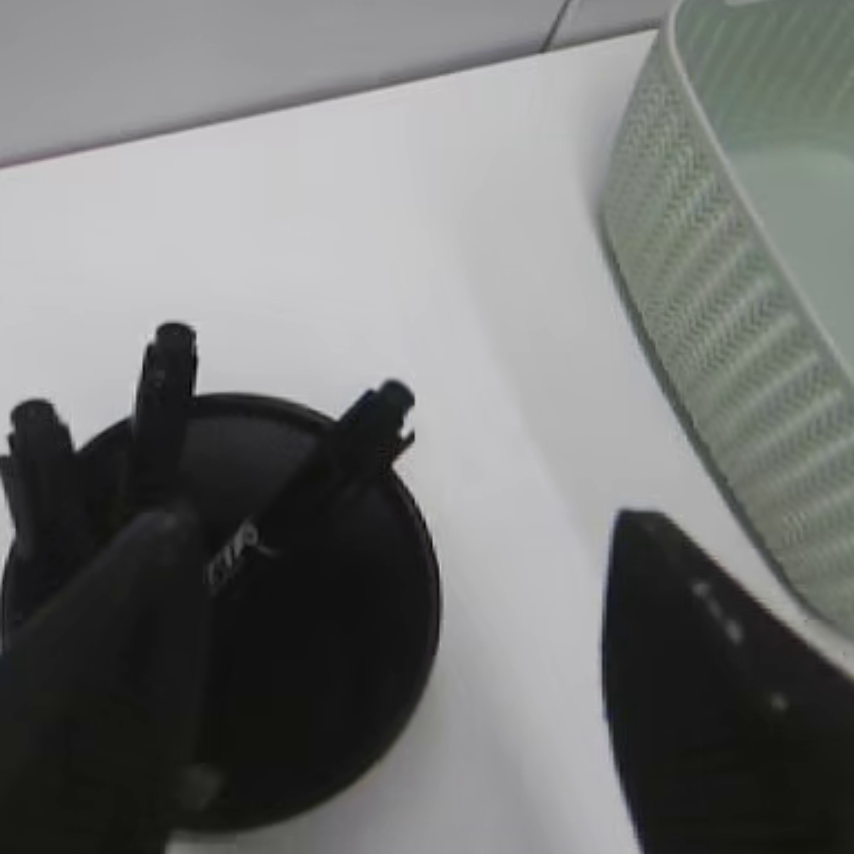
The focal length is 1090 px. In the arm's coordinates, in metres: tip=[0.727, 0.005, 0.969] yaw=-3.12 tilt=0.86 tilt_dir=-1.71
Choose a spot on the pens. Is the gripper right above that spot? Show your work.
Pens: at (159, 382)
Where the gripper would land: (250, 760)
Error right in the image ~ -0.031 m
Error up in the image ~ 0.057 m
Image right, in the arm's axes = (cos(yaw), sin(yaw)) = (cos(-3.12), sin(-3.12)) = (-1.000, -0.022)
Image up, in the arm's axes = (-sin(yaw), cos(yaw)) = (0.022, -1.000)
Move = error right * image right + error up * image up = -0.031 * (-1.000, -0.022) + 0.057 * (0.022, -1.000) = (0.032, -0.056) m
Goal = tip + move = (0.727, 0.005) + (0.032, -0.056) = (0.759, -0.051) m
Length of the move = sqrt(0.032**2 + (-0.056)**2) = 0.064 m
Lined up (within 0.02 m)? 0.064 >= 0.02, so no
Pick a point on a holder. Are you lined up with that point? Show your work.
Holder: at (324, 636)
Where the gripper would land: (250, 760)
Error right in the image ~ 0.008 m
Error up in the image ~ 0.019 m
Image right, in the arm's axes = (cos(yaw), sin(yaw)) = (cos(-3.12), sin(-3.12)) = (-1.000, -0.022)
Image up, in the arm's axes = (-sin(yaw), cos(yaw)) = (0.022, -1.000)
Move = error right * image right + error up * image up = 0.008 * (-1.000, -0.022) + 0.019 * (0.022, -1.000) = (-0.008, -0.019) m
Goal = tip + move = (0.727, 0.005) + (-0.008, -0.019) = (0.719, -0.014) m
Length of the move = sqrt((-0.008)**2 + (-0.019)**2) = 0.021 m
Lined up (within 0.02 m)? 0.021 >= 0.02, so no
